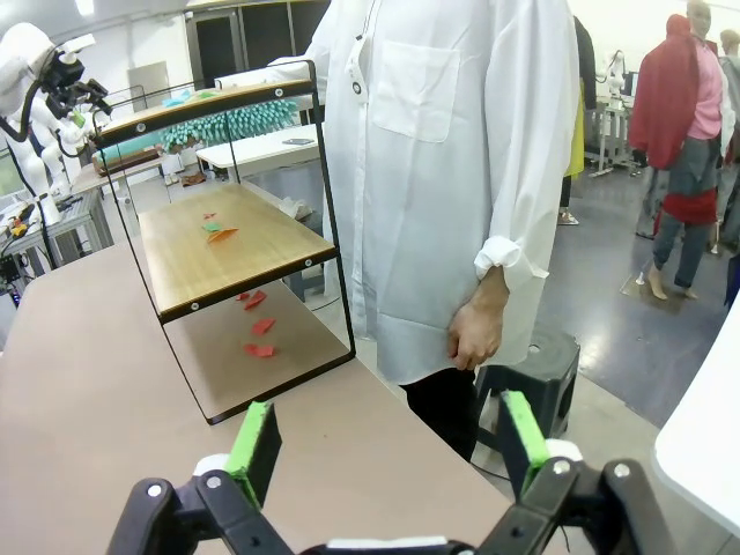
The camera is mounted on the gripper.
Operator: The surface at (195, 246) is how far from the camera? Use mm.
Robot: 501 millimetres or so.
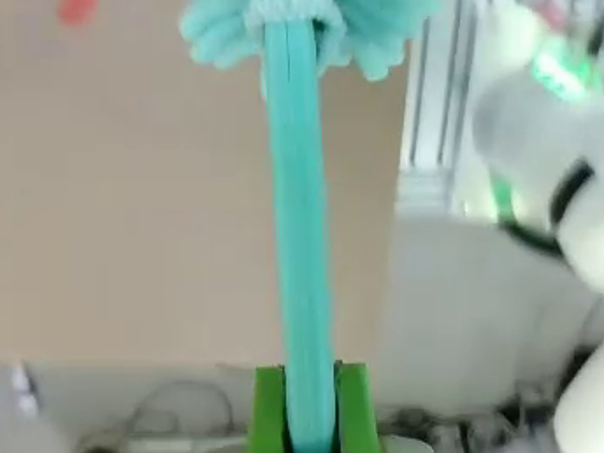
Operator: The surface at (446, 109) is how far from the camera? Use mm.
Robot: 625 millimetres or so.
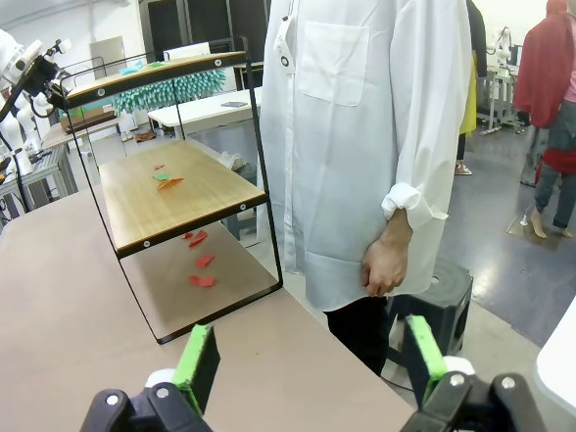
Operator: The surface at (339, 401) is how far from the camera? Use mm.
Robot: 355 millimetres or so.
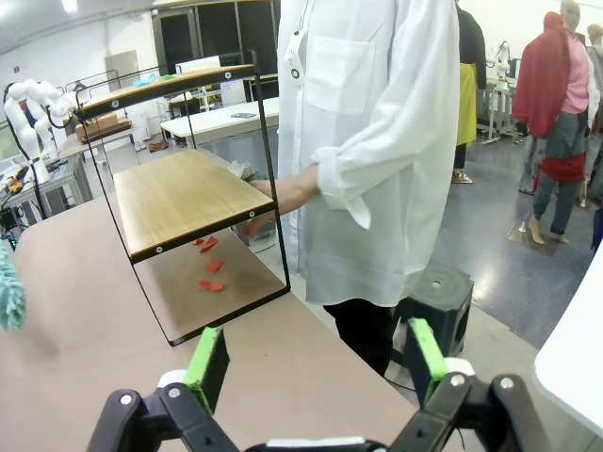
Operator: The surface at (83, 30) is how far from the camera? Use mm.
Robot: 4165 millimetres or so.
